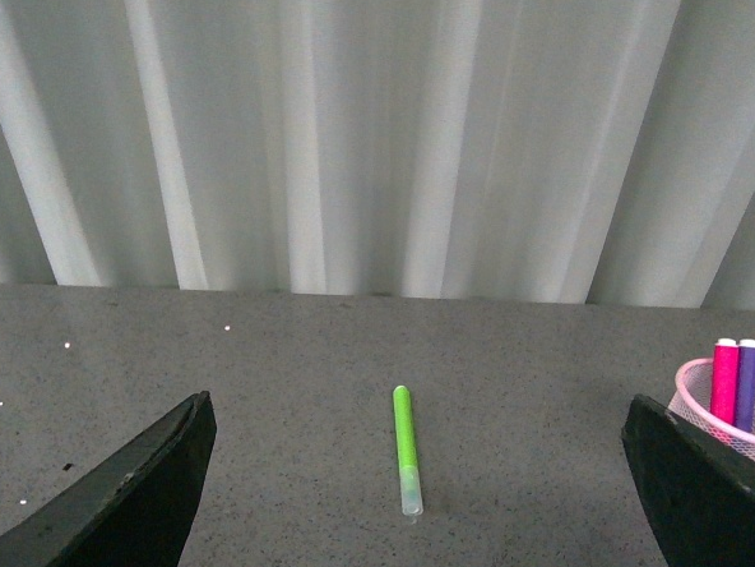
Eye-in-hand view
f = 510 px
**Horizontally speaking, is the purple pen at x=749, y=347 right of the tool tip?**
yes

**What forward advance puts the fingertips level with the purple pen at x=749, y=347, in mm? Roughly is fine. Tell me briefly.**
About 243mm along the axis.

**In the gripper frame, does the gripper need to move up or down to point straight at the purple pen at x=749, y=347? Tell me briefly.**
It's down.

